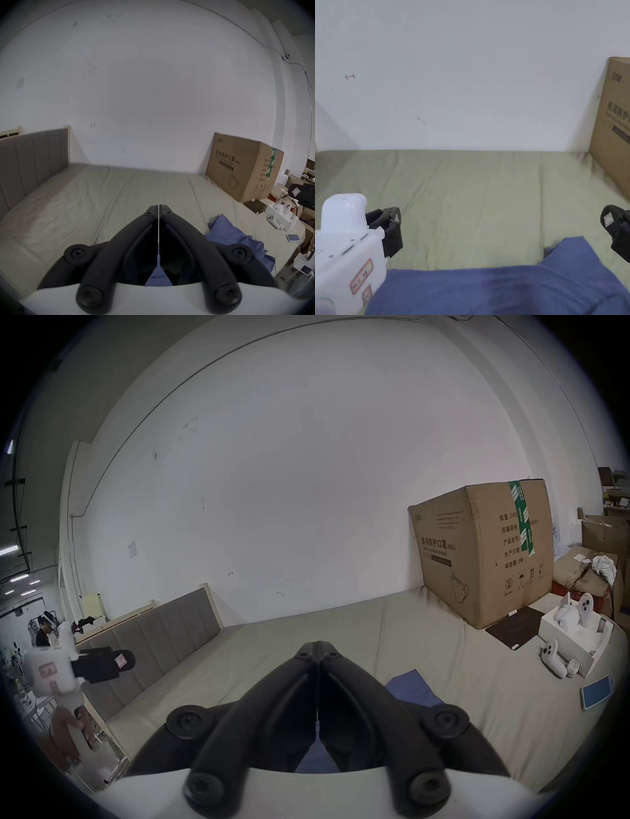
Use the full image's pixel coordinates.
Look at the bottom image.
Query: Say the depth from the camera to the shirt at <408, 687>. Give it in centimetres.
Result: 39.3
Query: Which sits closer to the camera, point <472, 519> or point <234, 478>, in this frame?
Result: point <472, 519>
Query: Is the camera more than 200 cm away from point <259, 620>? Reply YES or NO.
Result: NO
